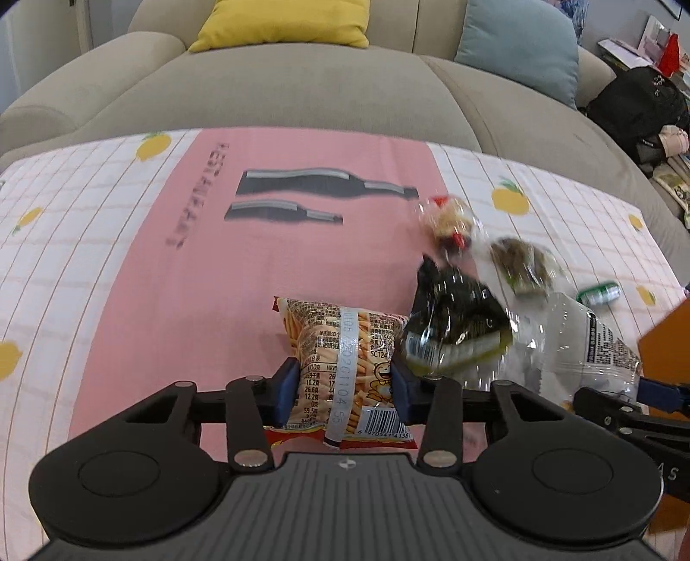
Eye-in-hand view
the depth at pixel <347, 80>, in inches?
18.9

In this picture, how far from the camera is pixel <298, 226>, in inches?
10.2

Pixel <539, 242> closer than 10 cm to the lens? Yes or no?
no

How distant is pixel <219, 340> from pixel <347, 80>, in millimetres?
498

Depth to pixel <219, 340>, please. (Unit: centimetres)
19.3

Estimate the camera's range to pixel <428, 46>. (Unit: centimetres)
79.1

